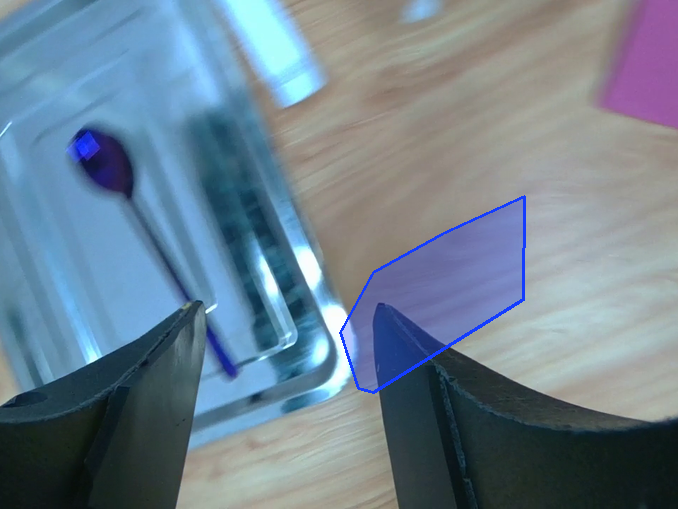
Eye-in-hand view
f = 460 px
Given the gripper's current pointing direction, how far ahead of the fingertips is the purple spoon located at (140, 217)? Along the tool axis, the purple spoon located at (140, 217) sits beyond the tool tip by 6.4 in.
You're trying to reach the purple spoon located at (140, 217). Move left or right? Relative to the end effector, the purple spoon located at (140, 217) falls on the left.
